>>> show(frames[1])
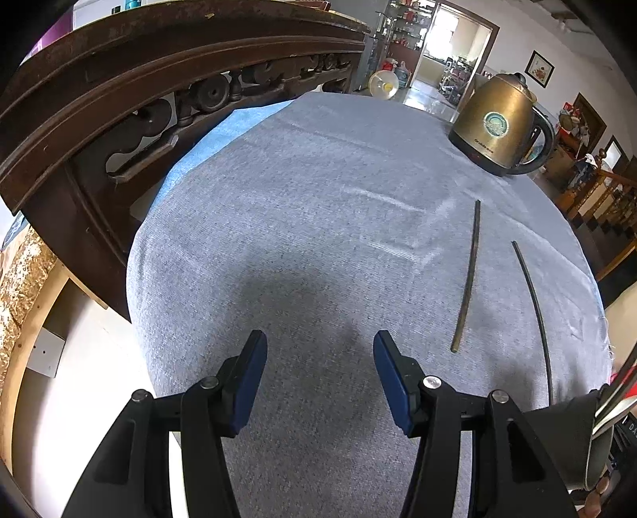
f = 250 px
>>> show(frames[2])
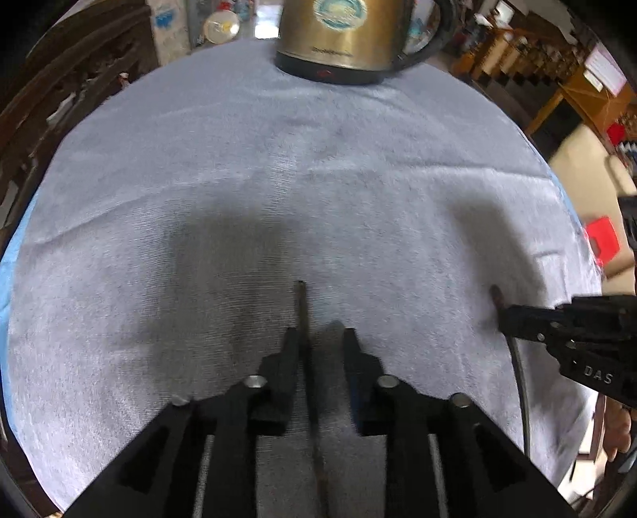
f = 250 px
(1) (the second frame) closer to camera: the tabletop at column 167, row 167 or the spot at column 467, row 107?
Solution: the tabletop at column 167, row 167
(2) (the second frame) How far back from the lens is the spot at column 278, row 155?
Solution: about 17 centimetres
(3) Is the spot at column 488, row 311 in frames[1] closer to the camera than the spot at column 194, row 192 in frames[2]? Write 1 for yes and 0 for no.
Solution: 0
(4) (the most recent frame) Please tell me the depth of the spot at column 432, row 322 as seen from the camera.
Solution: about 14 centimetres
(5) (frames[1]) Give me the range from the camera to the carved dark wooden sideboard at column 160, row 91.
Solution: about 16 centimetres
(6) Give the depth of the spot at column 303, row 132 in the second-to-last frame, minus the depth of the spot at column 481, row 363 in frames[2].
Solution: 16 centimetres
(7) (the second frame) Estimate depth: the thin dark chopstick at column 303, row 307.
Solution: about 14 centimetres
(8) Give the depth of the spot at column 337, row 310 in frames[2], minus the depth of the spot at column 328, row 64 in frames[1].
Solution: -33 centimetres
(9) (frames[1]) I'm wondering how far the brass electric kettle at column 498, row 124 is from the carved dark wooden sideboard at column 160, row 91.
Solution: about 52 centimetres
